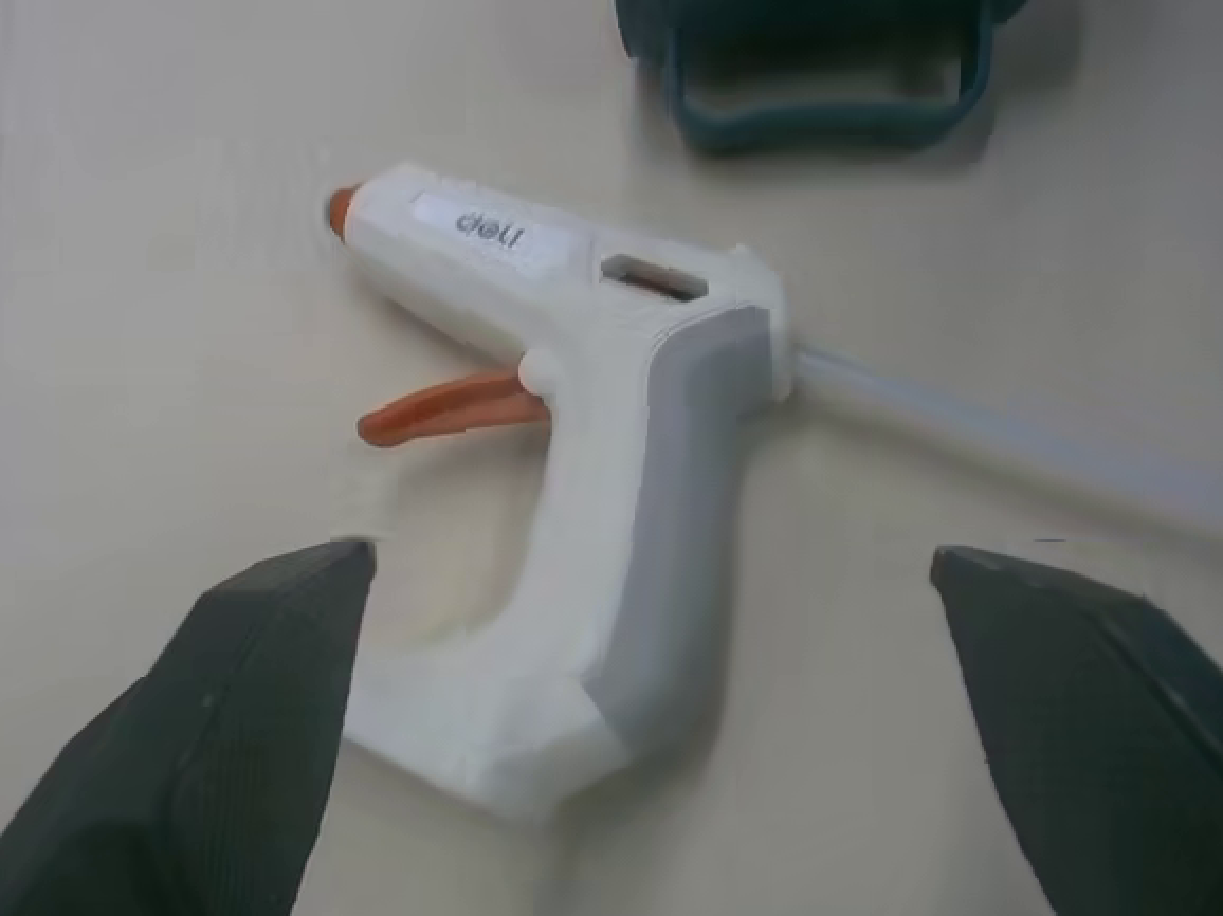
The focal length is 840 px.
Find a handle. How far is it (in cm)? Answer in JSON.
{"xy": [593, 667], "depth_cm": 13.5}
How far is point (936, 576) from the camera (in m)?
0.104
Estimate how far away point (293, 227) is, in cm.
25.3
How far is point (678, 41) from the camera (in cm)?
19.9
